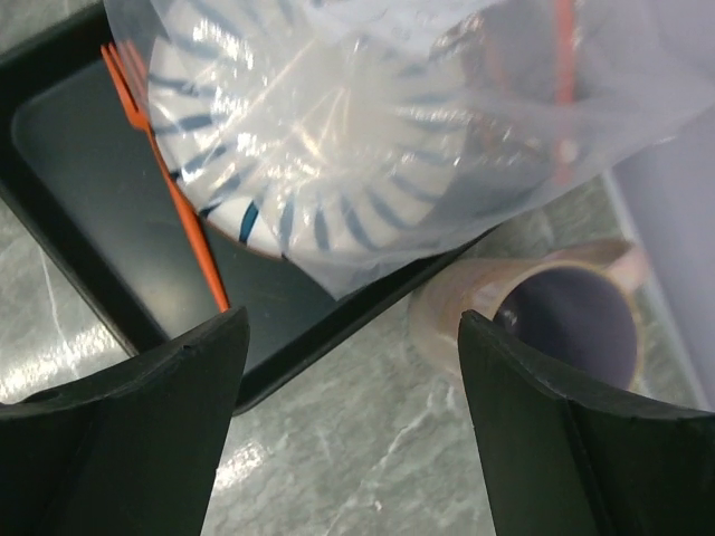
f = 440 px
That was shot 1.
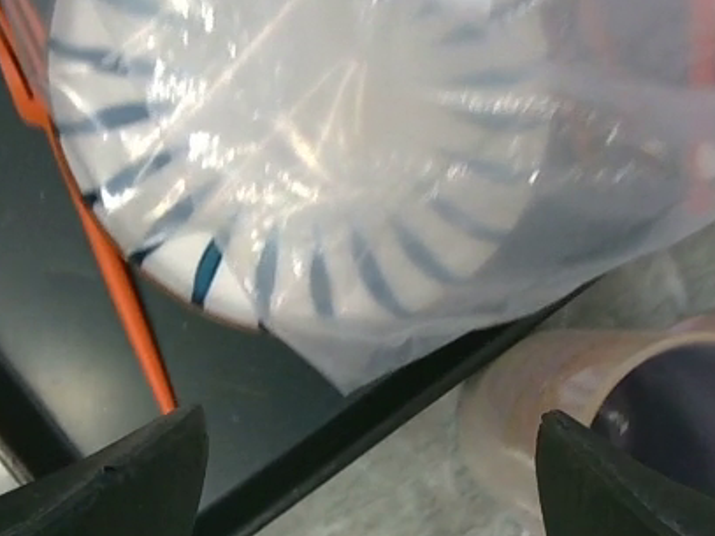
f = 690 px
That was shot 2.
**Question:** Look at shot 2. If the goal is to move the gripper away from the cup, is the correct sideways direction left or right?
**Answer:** left

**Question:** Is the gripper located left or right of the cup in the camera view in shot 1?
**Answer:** left

